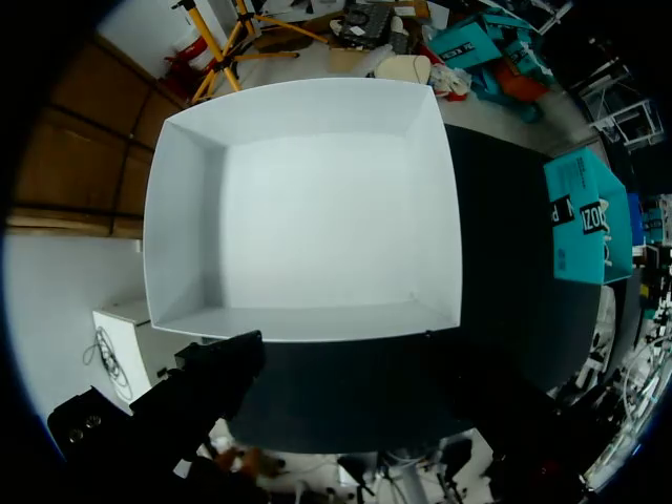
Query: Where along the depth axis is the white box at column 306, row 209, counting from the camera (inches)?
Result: Close to 13.4 in.
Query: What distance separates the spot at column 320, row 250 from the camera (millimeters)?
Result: It's roughly 342 mm from the lens.
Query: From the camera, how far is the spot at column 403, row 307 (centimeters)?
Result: Somewhere near 31.3 cm.
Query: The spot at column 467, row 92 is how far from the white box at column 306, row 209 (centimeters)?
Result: They're about 157.6 cm apart.
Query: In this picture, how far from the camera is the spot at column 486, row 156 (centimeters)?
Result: Depth: 34.8 cm.
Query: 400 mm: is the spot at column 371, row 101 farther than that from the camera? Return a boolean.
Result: False
